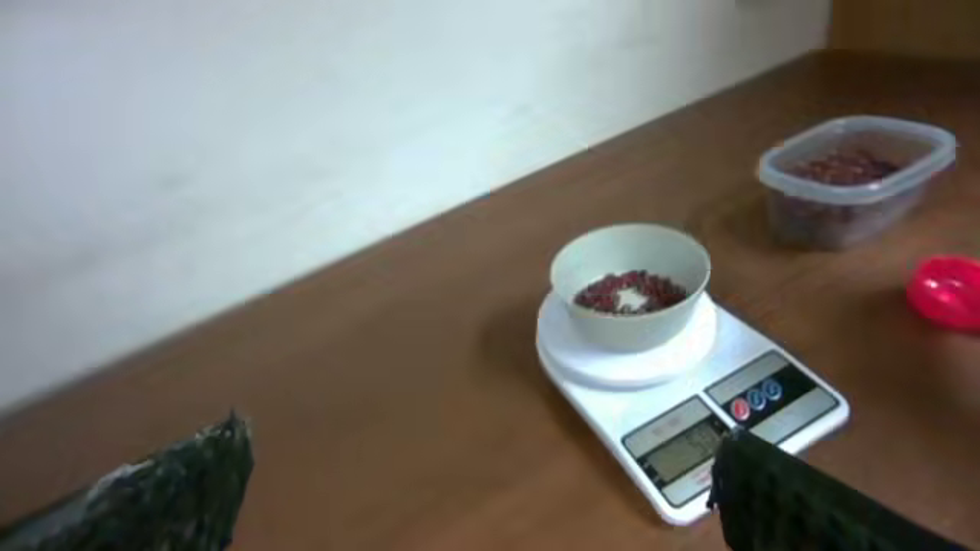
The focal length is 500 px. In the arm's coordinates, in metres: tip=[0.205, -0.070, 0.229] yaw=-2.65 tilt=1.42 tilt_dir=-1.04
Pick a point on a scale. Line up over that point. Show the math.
Scale: pixel (697, 401)
Spot straight below the gripper: below the image
Offset right in the image ~ 0.102 m
Offset up in the image ~ 0.179 m
Image right, in the arm's axes = (cos(yaw), sin(yaw)) = (cos(-2.65), sin(-2.65)) = (-0.882, -0.472)
Image up, in the arm's axes = (-sin(yaw), cos(yaw)) = (0.472, -0.882)
Move = offset right * image right + offset up * image up = 0.102 * (-0.882, -0.472) + 0.179 * (0.472, -0.882) = (-0.005, -0.206) m
Target = tip + move = (0.205, -0.070) + (-0.005, -0.206) = (0.200, -0.276) m
Distance to move = sqrt((-0.005)**2 + (-0.206)**2) = 0.206 m
Lined up already (within 0.02 m)? 0.206 >= 0.02, so no
